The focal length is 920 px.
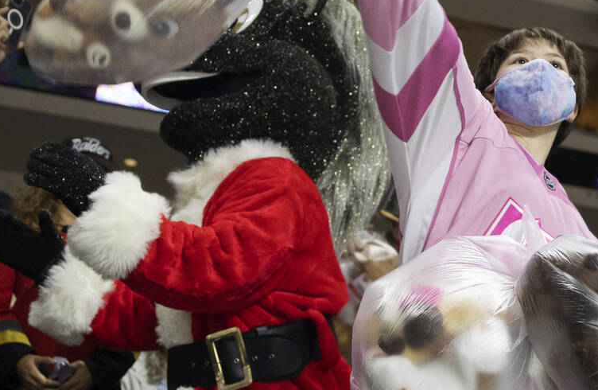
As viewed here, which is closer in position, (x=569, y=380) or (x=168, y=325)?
(x=569, y=380)

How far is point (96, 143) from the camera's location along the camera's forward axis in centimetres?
297

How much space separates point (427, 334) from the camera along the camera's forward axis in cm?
108

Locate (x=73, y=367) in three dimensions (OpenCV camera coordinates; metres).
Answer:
(-0.60, 0.46, 2.46)

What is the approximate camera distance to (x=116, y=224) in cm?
149

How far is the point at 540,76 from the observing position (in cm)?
155

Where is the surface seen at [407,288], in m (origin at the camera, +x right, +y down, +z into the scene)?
(0.13, 0.11, 1.12)

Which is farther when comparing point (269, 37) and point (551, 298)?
point (269, 37)

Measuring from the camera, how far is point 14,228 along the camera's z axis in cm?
164

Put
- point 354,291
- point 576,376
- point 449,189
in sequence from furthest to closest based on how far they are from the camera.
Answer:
point 354,291 → point 449,189 → point 576,376

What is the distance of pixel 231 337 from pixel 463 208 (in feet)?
1.64

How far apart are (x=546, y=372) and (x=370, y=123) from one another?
1.08 meters

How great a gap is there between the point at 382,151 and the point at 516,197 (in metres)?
0.70

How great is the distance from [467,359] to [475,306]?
65 mm

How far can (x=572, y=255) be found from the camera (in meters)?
1.09

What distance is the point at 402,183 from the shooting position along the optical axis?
149 cm

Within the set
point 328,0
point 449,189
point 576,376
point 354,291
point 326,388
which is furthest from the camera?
point 354,291

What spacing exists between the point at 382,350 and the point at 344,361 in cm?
73

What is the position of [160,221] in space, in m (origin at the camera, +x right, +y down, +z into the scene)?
(-0.23, 0.04, 1.54)

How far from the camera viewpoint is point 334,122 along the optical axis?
2.00m

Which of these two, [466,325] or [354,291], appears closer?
[466,325]

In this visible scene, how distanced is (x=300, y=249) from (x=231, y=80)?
45cm

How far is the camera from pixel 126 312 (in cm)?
187
